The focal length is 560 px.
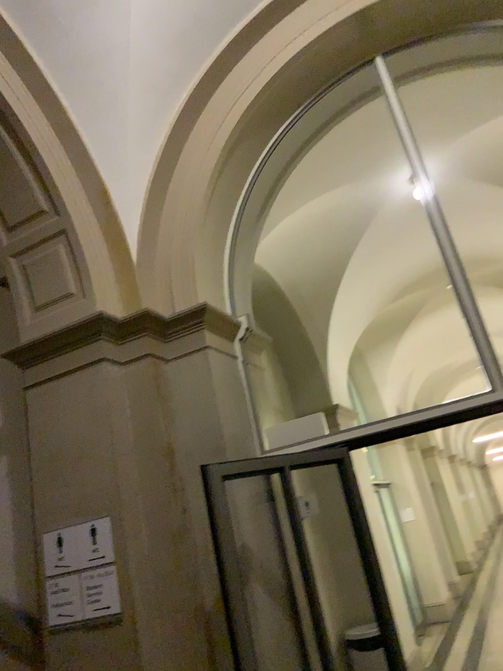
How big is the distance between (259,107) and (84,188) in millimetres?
1162

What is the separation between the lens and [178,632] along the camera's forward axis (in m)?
2.52

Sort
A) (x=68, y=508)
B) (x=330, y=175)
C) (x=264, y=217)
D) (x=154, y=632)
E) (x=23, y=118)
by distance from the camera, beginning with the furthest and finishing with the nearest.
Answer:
(x=330, y=175) > (x=264, y=217) > (x=23, y=118) > (x=68, y=508) > (x=154, y=632)

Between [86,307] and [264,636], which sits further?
[86,307]

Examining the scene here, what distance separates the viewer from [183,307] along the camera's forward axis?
314cm

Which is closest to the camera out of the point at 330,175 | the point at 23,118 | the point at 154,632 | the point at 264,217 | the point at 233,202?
the point at 154,632

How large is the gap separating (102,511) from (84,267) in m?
1.31

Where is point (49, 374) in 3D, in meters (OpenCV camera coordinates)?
(-1.10, 0.25, 3.06)

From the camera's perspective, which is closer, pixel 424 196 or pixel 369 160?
pixel 424 196

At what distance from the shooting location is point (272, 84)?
10.9ft

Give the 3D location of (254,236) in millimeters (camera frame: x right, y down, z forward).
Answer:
(27, -645, 3891)

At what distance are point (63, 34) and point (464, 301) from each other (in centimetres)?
252

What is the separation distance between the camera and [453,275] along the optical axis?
291 centimetres

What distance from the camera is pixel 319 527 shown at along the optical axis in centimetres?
256

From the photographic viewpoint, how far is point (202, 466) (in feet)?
9.04

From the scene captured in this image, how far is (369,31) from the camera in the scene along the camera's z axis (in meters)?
3.32

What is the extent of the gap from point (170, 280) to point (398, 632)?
2.10 m

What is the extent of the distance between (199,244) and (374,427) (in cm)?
144

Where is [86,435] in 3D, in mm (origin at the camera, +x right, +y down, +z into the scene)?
(-834, 543, 2842)

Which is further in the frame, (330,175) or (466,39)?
(330,175)

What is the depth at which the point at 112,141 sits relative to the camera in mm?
3139

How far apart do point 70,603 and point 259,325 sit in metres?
2.04

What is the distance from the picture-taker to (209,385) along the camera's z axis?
3055 mm
